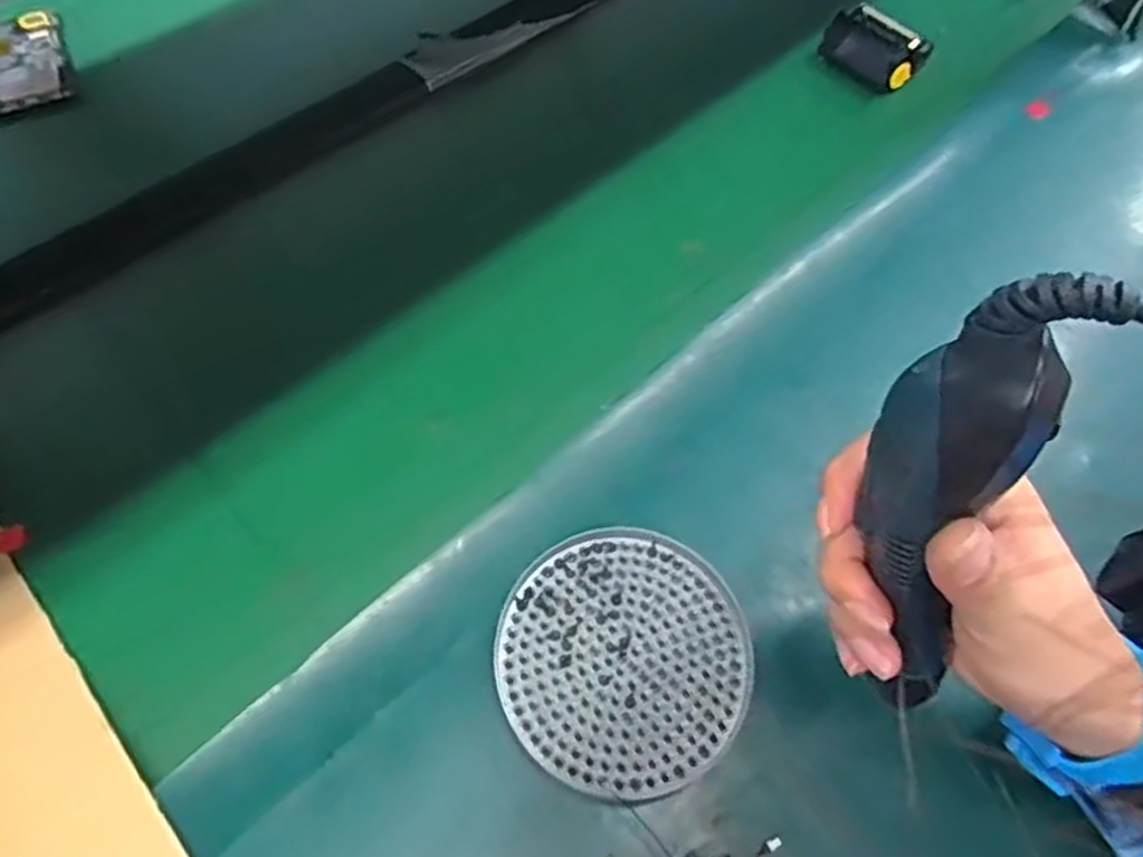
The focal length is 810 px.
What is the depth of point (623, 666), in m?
0.368
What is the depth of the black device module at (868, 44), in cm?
63.6
